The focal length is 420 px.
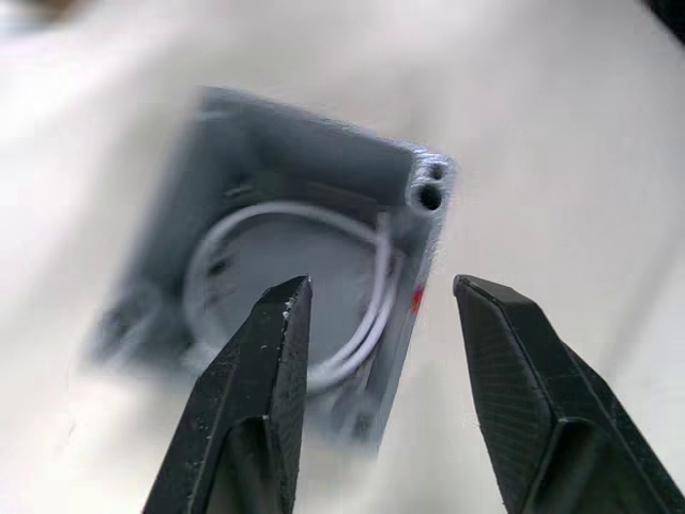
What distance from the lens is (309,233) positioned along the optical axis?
13.7 centimetres

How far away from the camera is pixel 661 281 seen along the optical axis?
0.15 meters

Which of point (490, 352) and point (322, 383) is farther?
point (322, 383)

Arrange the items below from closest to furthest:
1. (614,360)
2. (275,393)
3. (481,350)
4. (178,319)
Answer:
(275,393), (481,350), (178,319), (614,360)

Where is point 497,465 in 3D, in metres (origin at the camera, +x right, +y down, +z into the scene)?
(0.028, 0.038, 0.076)

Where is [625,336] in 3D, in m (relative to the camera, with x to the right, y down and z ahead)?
(0.100, 0.029, 0.147)

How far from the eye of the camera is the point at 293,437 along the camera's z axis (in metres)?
0.07

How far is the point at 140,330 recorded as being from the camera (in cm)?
10.0

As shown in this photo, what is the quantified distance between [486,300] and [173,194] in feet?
0.24

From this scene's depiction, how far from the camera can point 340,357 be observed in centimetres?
12.4

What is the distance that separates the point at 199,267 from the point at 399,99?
10.2cm

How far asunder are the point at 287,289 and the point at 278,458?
32 millimetres

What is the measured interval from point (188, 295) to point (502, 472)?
8.9 cm

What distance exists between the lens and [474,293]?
0.287 ft

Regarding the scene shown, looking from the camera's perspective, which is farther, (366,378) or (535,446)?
(366,378)

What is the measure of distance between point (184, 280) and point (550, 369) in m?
0.09

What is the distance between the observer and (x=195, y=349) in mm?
110

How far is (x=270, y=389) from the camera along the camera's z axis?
61 millimetres

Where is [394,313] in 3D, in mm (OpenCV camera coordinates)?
(15, 17, 126)

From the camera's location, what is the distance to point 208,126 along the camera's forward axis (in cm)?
10.4

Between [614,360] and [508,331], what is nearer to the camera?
[508,331]

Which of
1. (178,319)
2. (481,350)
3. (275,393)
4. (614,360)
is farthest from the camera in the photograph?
(614,360)

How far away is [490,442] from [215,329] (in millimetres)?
76
